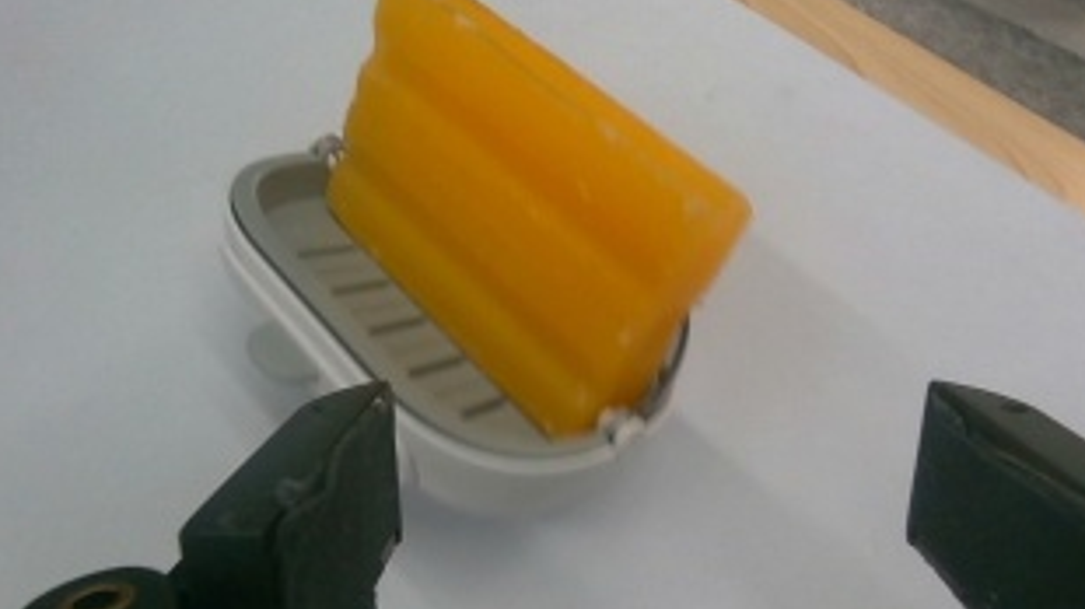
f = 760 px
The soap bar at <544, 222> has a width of 6.9 cm.
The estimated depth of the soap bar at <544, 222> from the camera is 18.3 cm.
